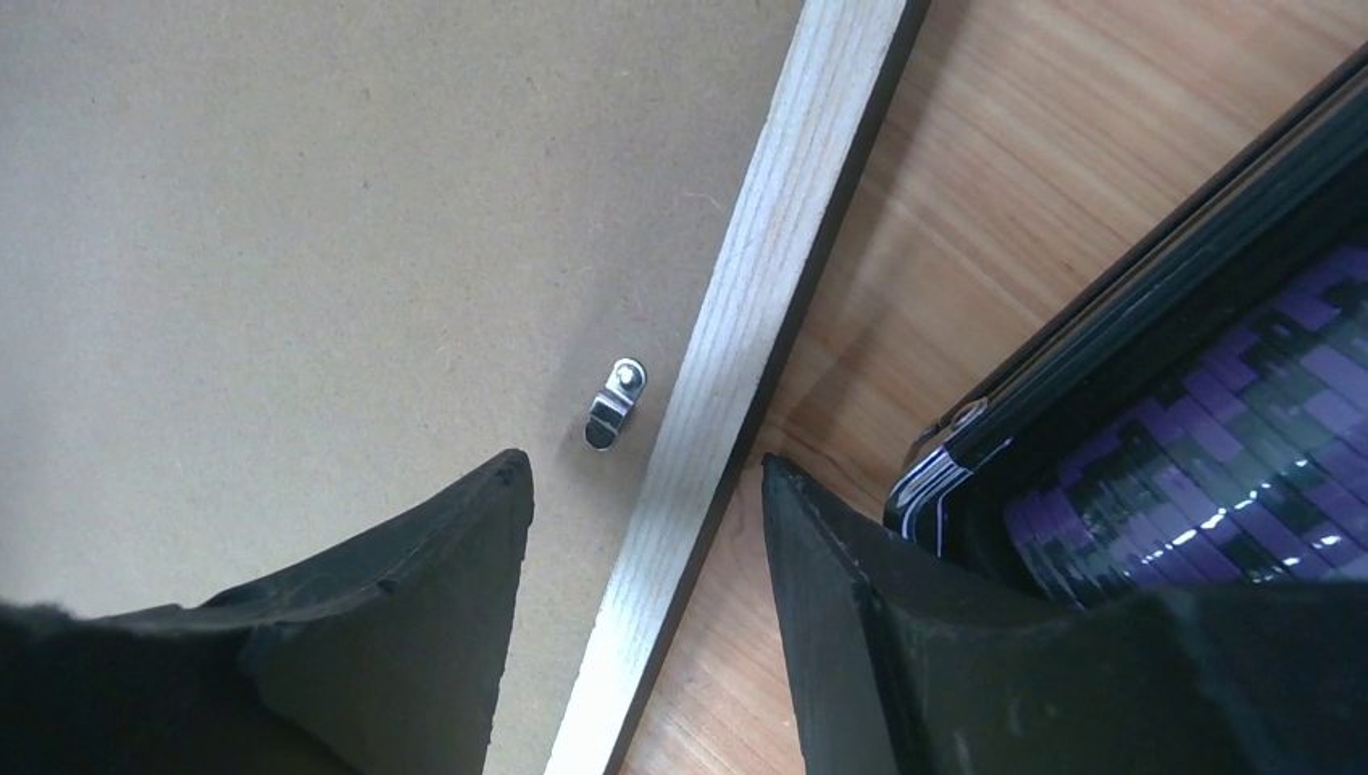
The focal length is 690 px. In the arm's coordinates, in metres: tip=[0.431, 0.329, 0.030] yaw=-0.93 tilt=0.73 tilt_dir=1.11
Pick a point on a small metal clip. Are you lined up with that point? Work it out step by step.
Small metal clip: at (620, 394)
Where the gripper would land if lowered vertically: (649, 467)
Gap right in the image ≈ -0.010 m
Gap up in the image ≈ 0.014 m
Image right, in the arm's axes = (cos(yaw), sin(yaw)) = (cos(-0.93), sin(-0.93)) = (0.598, -0.802)
Image up, in the arm's axes = (-sin(yaw), cos(yaw)) = (0.802, 0.598)
Move = gap right · image right + gap up · image up = -0.010 · (0.598, -0.802) + 0.014 · (0.802, 0.598) = (0.005, 0.016) m
New position = tip + move = (0.431, 0.329) + (0.005, 0.016) = (0.436, 0.345) m
Length of the move = √(0.005² + 0.016²) = 0.017 m
Lined up (within 0.02 m)? 0.017 < 0.02, so yes
